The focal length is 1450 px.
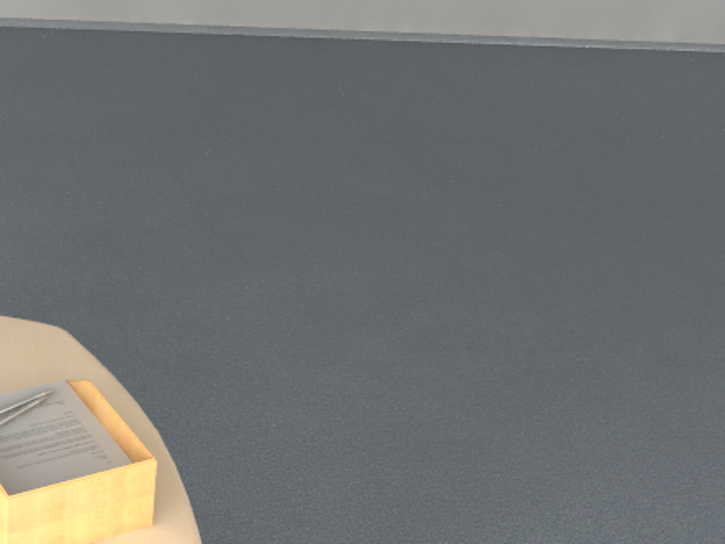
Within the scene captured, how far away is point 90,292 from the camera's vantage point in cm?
421

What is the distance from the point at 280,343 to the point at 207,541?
0.91 meters

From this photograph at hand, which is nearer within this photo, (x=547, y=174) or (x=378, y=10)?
(x=547, y=174)

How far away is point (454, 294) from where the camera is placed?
4.48m

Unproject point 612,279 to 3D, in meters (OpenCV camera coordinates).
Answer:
(0.80, 0.02, 4.71)

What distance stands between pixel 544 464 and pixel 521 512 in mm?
223

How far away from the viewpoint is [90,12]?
20.6ft

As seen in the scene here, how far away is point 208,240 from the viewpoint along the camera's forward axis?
181 inches

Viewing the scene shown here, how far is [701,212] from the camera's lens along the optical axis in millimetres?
5280

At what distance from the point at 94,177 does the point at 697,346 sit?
2.05 m

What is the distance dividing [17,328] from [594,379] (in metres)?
2.02

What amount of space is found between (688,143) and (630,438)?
2.30 metres

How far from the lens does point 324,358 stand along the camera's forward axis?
13.3 ft

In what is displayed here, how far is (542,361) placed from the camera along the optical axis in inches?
165

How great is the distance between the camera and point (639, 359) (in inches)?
168

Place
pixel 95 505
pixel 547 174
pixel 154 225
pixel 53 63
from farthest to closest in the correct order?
1. pixel 53 63
2. pixel 547 174
3. pixel 154 225
4. pixel 95 505

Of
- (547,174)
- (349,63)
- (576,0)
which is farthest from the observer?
(576,0)

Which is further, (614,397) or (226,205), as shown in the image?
(226,205)

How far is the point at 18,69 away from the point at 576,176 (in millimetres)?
2246

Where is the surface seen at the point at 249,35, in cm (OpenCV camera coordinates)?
(-51, -106, 646)

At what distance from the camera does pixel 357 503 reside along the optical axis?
3474mm

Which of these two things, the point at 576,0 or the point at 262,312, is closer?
the point at 262,312

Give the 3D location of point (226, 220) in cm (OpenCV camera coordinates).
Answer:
(-45, -17, 474)
